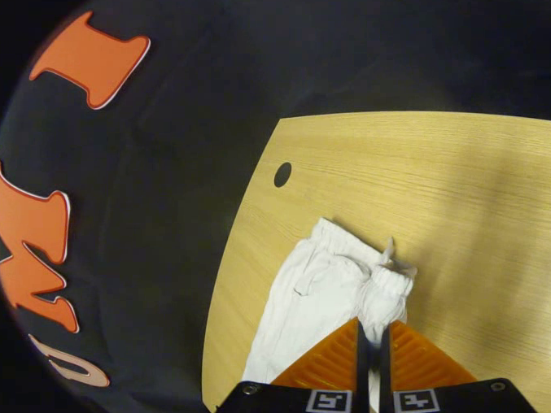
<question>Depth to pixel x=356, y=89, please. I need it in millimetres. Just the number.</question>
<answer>542</answer>
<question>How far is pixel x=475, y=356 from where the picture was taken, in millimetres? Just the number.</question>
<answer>145</answer>
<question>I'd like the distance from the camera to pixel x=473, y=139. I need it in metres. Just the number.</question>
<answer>0.211</answer>
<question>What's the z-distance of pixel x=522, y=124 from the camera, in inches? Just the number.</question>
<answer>6.5</answer>
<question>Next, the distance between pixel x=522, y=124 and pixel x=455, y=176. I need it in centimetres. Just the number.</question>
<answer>10.6</answer>
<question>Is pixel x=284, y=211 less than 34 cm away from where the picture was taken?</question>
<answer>No.</answer>
